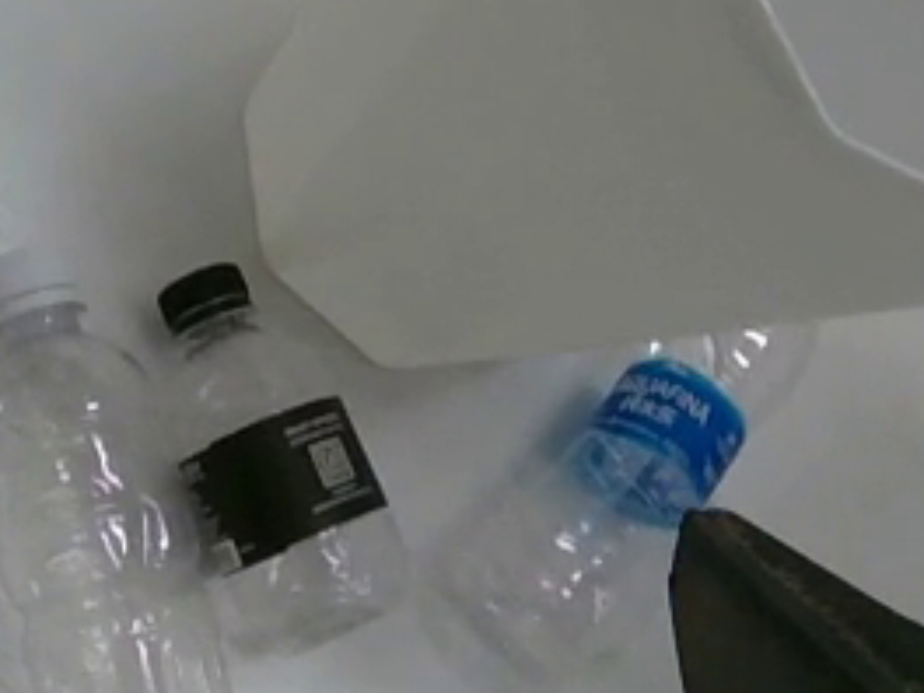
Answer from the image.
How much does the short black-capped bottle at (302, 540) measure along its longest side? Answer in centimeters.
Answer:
About 13.5 centimeters
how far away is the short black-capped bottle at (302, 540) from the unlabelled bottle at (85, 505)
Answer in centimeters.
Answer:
About 7.3 centimeters
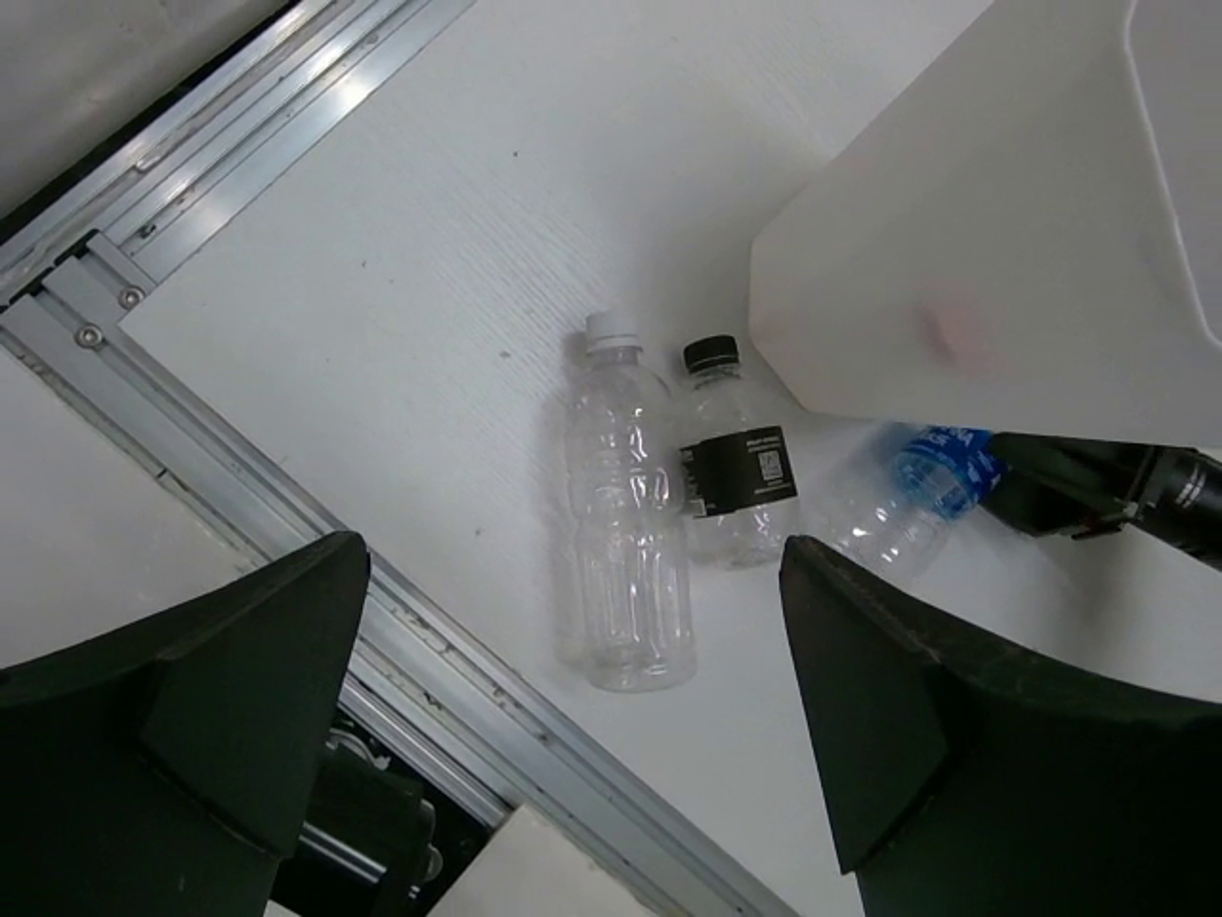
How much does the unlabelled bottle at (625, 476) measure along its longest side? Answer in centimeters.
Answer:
About 20.8 centimeters
